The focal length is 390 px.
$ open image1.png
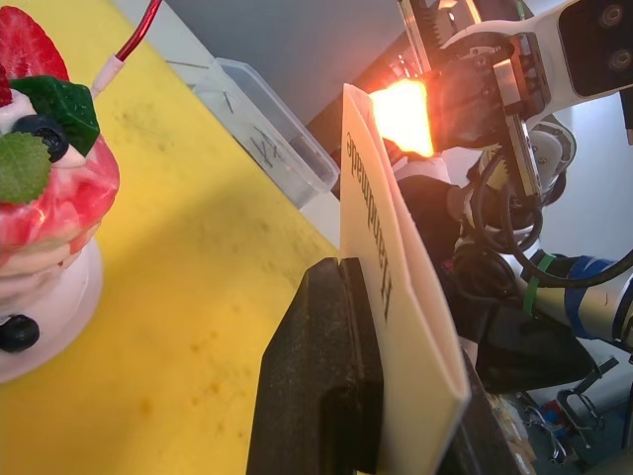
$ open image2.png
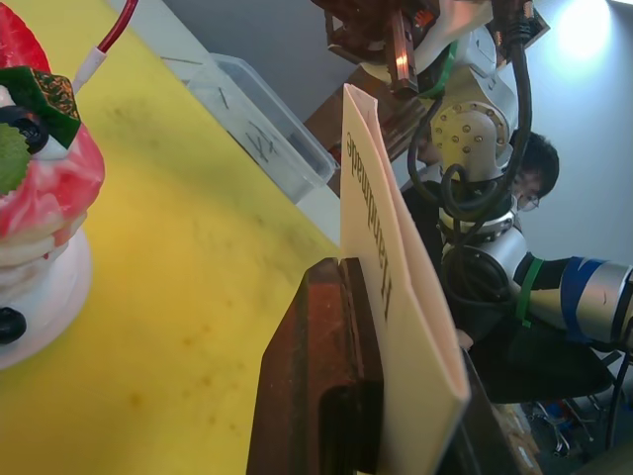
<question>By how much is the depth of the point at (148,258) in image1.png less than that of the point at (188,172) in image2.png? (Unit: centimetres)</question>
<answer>10.1</answer>
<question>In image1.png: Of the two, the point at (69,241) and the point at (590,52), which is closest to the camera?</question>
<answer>point at (69,241)</answer>
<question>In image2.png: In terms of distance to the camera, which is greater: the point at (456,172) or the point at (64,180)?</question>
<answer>point at (456,172)</answer>
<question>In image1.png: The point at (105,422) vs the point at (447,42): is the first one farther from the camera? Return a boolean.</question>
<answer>False</answer>
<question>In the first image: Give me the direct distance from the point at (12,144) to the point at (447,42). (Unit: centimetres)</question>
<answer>20.1</answer>
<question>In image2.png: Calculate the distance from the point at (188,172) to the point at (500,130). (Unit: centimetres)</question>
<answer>25.3</answer>
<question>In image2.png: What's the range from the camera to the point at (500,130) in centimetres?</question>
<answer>29.1</answer>
